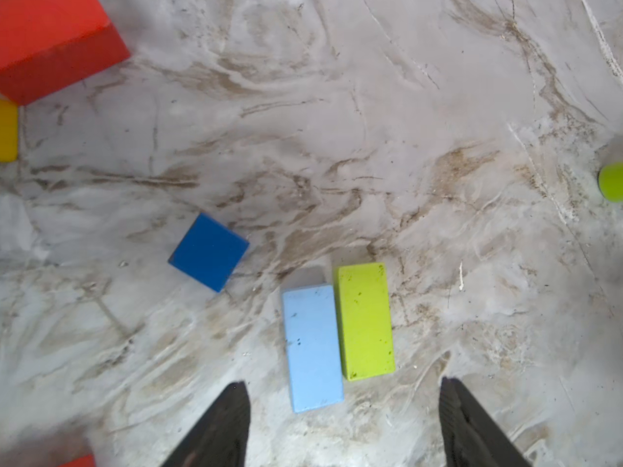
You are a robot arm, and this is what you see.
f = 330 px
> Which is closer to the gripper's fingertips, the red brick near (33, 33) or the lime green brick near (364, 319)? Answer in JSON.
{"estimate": "lime green brick"}
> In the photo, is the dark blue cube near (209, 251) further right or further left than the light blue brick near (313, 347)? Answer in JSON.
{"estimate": "left"}
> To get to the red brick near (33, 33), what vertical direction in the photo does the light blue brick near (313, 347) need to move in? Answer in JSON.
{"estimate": "up"}
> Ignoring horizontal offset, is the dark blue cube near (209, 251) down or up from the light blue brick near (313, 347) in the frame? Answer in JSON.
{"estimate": "up"}
